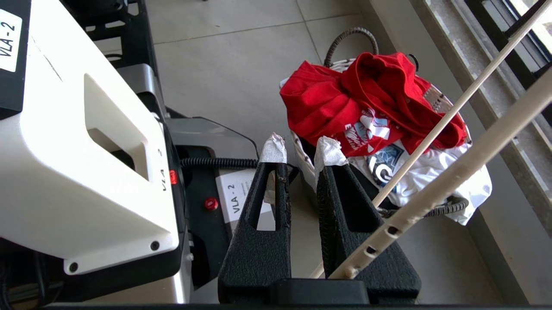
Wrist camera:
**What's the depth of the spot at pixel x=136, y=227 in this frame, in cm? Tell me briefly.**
Along the camera's viewing axis, the spot at pixel x=136, y=227 is 31.2 cm out.

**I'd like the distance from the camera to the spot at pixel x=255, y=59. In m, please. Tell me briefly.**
Measured from the camera, the spot at pixel x=255, y=59 is 1.056 m away.

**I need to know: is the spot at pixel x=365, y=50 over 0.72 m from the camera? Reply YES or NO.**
YES

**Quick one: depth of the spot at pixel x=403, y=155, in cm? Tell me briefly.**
In this image, the depth of the spot at pixel x=403, y=155 is roughly 55.1 cm.

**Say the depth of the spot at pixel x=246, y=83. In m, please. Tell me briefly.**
Along the camera's viewing axis, the spot at pixel x=246, y=83 is 1.015 m out.

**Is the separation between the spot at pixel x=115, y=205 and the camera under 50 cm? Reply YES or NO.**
YES

